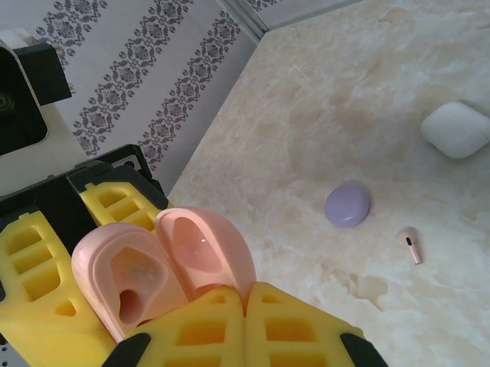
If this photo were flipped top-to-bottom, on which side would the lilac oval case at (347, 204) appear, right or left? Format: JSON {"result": "right"}
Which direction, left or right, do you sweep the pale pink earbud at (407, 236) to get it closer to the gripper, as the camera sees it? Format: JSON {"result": "left"}
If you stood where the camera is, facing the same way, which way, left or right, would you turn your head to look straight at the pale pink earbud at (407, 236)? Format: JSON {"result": "right"}
